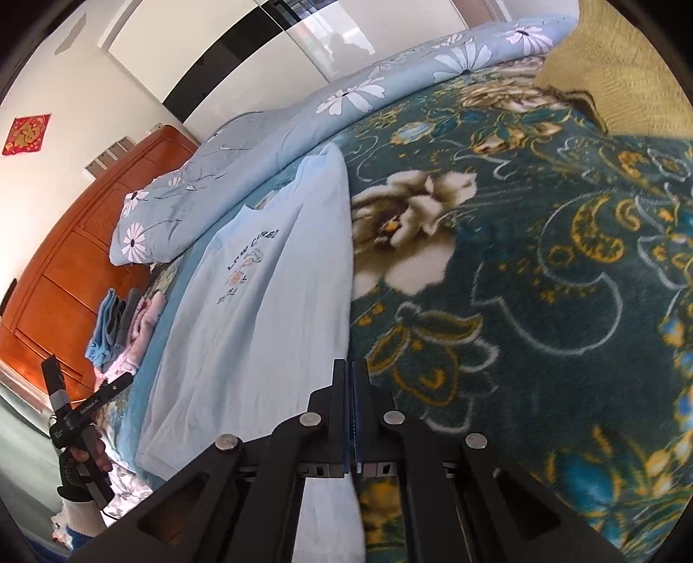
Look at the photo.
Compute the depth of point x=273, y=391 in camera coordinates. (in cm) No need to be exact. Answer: Approx. 18 centimeters
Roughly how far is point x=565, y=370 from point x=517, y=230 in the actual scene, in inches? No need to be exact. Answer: Approx. 4 inches
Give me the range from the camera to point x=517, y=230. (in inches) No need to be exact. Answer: Approx. 6 inches
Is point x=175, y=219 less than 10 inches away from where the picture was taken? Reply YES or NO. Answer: NO
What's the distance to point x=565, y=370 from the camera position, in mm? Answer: Approx. 90 millimeters
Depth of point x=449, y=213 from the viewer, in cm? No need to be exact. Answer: Approx. 19 centimeters
